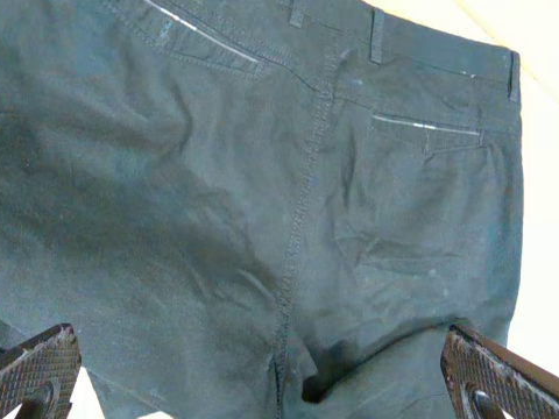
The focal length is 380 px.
Estimate the camera's range to the shorts at (239, 199). Roughly is fine.

29 cm

The spot at (373, 306) to the shorts at (239, 199), how far? Roughly is fine.

15 cm

depth from camera for the spot at (127, 282)
Roughly is fine.

24 cm

For the log: distance between the spot at (228, 357) and the spot at (127, 282)? Roughly is fine.

9 cm

What depth does the camera see the spot at (228, 357) at? Roughly is fine.

27 cm

Next, the distance between the spot at (28, 256) and the spot at (2, 144). Roughly is fine.

7 cm

I want to know how far the spot at (2, 144) is from the camera. Roughly is fine.

22 cm

